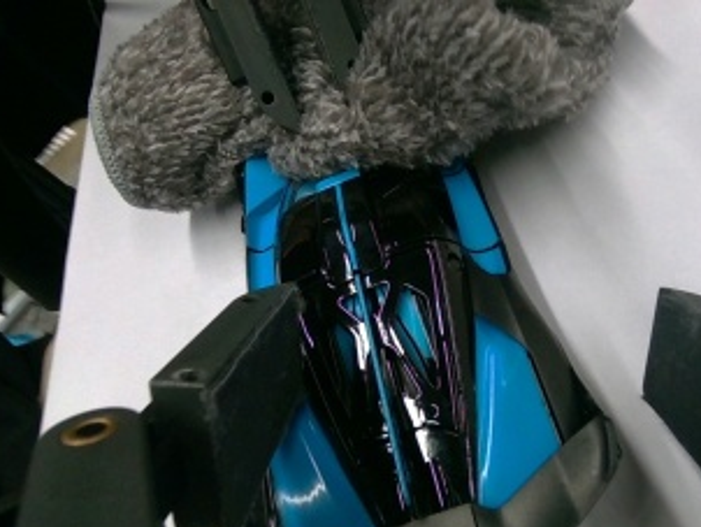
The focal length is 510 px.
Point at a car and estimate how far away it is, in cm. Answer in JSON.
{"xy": [386, 314], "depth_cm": 9.8}
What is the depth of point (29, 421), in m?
0.245
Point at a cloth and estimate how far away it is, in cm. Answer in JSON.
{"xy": [398, 80], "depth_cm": 12.1}
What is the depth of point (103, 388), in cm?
15.2
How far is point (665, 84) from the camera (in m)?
0.155
